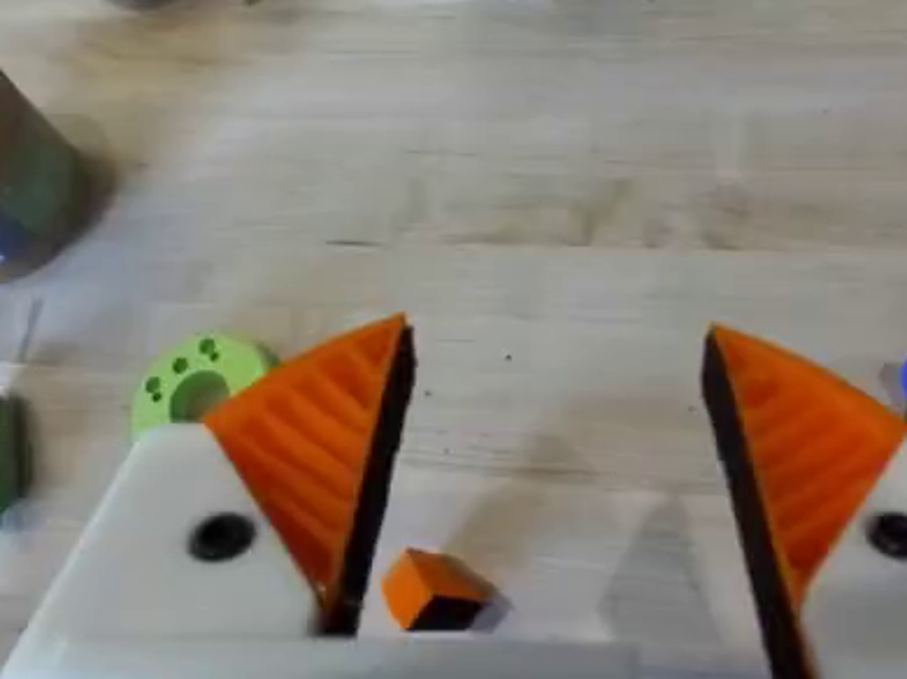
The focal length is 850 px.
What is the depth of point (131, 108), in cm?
60.5
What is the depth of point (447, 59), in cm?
56.3
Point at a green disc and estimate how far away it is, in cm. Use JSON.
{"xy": [217, 363], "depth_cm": 49.3}
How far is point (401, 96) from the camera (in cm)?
55.9
